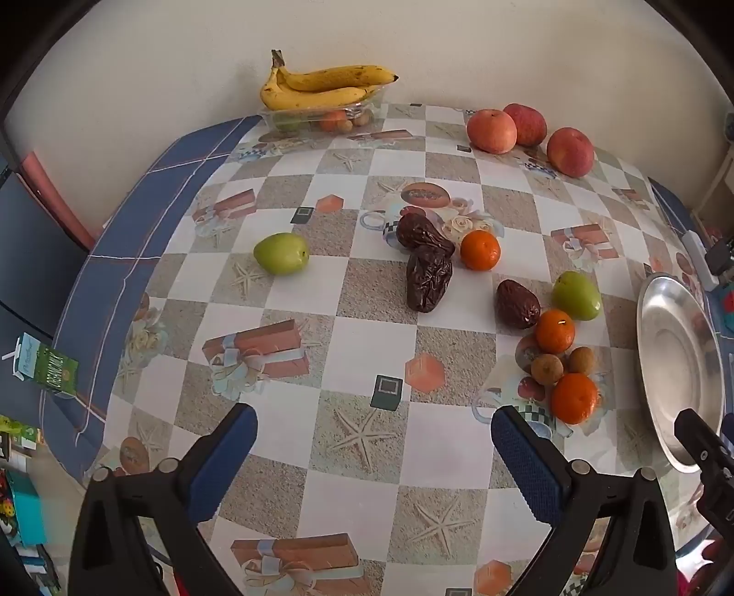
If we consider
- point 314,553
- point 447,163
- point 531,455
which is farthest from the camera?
point 447,163

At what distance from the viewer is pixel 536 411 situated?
179 mm

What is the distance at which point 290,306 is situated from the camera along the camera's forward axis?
0.749ft

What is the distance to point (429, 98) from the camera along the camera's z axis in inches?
14.50

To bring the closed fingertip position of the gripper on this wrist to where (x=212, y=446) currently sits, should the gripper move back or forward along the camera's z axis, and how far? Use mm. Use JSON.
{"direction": "back", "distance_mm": 58}

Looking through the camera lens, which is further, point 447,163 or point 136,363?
point 447,163

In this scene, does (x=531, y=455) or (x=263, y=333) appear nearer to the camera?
(x=531, y=455)

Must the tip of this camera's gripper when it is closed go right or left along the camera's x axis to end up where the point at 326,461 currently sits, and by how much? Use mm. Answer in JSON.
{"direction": "left", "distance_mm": 31}

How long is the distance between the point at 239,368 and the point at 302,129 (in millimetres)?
367

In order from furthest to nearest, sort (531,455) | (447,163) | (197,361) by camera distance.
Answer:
(447,163), (197,361), (531,455)

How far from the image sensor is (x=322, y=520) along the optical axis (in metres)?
0.158

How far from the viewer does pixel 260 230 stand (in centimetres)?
26.7

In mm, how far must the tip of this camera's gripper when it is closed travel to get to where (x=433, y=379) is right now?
79

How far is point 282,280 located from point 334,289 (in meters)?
0.050

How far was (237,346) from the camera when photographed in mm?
215

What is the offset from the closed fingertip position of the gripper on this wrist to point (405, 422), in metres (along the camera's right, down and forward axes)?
(0.024, 0.034, 0.054)

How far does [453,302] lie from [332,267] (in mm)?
107

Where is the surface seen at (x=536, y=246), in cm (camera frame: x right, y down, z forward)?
(16.5, -7.6, 24.0)

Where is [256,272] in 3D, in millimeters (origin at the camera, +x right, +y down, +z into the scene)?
(-108, -47, 246)

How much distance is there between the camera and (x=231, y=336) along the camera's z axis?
0.219 metres

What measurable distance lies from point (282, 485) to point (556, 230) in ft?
1.143

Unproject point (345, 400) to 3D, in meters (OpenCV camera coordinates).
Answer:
(-0.018, 0.055, 0.193)

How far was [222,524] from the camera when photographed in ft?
0.502

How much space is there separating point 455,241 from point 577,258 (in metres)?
0.138

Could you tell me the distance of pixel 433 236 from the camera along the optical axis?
22.1 centimetres

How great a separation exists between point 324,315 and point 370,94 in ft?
1.092
